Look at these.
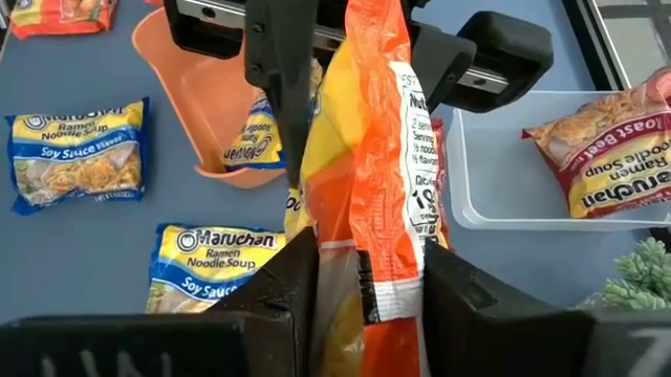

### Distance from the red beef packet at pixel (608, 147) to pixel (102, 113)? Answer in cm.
49.3 cm

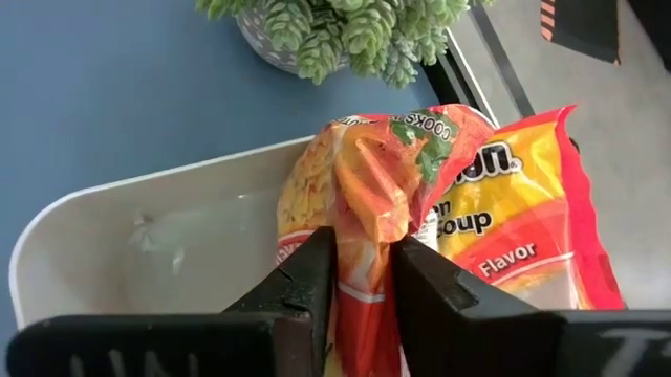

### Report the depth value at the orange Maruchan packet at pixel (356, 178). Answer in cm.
8.8 cm

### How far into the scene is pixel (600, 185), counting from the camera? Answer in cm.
151.1 cm

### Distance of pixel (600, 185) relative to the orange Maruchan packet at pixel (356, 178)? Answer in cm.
185.2 cm

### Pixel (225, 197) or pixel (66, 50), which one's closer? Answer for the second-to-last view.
Pixel (225, 197)

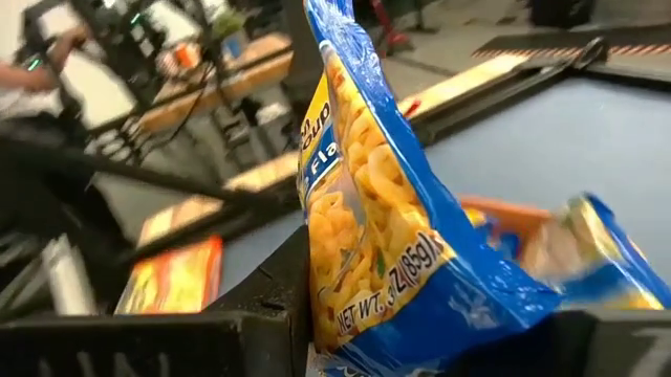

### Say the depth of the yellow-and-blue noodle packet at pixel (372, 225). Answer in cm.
7.1 cm

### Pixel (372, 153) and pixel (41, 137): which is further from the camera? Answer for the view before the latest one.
Pixel (41, 137)

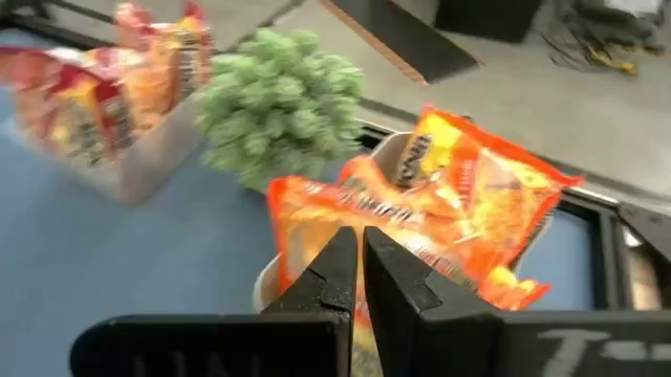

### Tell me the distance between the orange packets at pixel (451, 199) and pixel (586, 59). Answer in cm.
258.6 cm

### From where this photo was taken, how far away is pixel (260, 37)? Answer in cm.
27.7 cm

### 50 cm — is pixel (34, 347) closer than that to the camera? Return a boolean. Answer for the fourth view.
True

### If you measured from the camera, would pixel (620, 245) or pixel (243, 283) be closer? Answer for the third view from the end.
Pixel (243, 283)

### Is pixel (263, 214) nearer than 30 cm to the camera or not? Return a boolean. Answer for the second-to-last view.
False

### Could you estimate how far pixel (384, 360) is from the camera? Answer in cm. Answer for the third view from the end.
8.1 cm

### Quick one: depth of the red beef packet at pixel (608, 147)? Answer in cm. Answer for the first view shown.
29.7 cm

